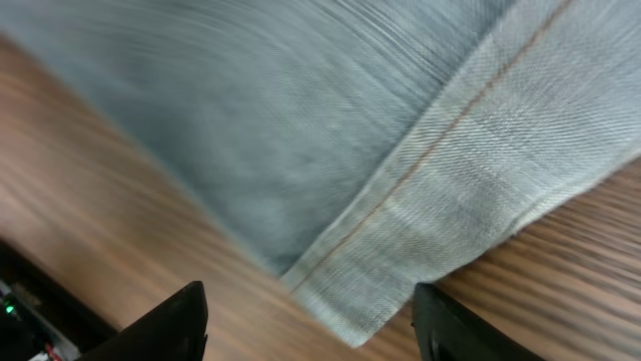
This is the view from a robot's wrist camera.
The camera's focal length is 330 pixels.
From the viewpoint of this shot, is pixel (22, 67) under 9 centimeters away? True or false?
False
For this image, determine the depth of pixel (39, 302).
~29.5 centimeters
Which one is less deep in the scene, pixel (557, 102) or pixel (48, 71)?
Pixel (557, 102)
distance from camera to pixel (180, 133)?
~13.2 centimeters
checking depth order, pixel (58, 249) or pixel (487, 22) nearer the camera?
Pixel (487, 22)
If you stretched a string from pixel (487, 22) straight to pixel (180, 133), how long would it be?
~11.3 centimeters
